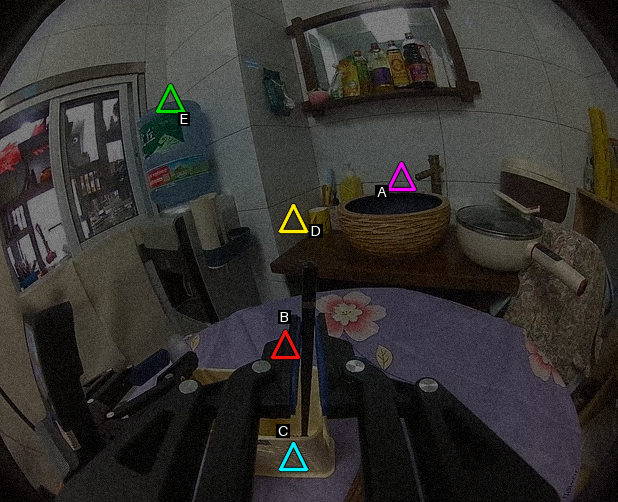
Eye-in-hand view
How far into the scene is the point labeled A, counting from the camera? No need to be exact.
907 mm
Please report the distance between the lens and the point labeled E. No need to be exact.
796 mm
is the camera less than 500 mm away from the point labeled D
No
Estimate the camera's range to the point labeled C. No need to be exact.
152 mm
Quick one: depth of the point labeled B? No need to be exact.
95 mm
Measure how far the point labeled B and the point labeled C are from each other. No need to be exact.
145 mm
